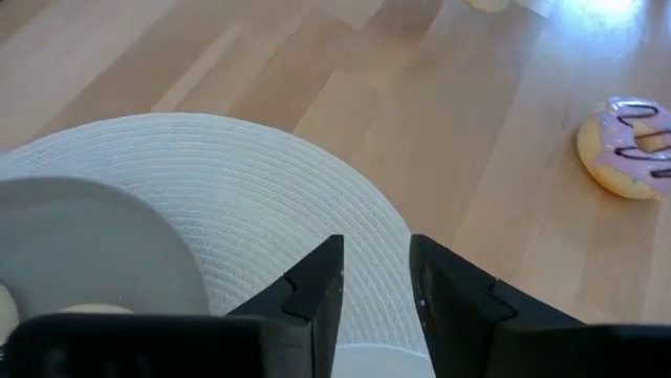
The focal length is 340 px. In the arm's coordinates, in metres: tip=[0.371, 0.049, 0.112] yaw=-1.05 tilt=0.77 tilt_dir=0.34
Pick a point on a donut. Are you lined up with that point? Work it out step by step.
Donut: at (623, 141)
Where the gripper would land if it went straight down: (326, 293)
Offset right in the picture ≈ 0.229 m
Offset up in the picture ≈ 0.113 m
Picture right, in the arm's axes = (cos(yaw), sin(yaw)) = (cos(-1.05), sin(-1.05)) = (0.498, -0.867)
Picture up, in the arm's axes = (-sin(yaw), cos(yaw)) = (0.867, 0.498)
Move = offset right * picture right + offset up * picture up = 0.229 * (0.498, -0.867) + 0.113 * (0.867, 0.498) = (0.212, -0.142) m
Goal = tip + move = (0.371, 0.049) + (0.212, -0.142) = (0.583, -0.093) m
Distance to move = sqrt(0.212^2 + (-0.142)^2) = 0.255 m
Lined up (within 0.02 m)? 0.255 >= 0.02, so no
